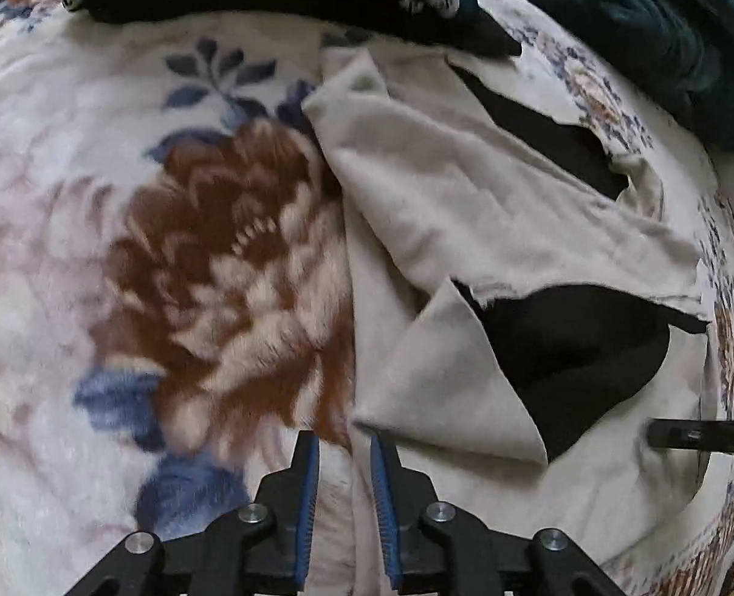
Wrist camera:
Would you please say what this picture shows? A robot gripper is held above some rumpled cloth lying on a flower-patterned cover.
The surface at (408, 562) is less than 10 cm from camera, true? yep
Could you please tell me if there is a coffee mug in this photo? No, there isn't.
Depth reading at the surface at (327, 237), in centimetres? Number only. 15.5
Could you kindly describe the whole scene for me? A soft, pale cover with a large brown flower and blue leaves fills much of the view, and a crumpled beige and black piece of fabric lies on top of it. More dark fabric is visible along the top edge and in the upper right corner. Two dark gripper jaws with blue inner edges reach in from the bottom.
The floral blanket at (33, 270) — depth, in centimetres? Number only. 10.8
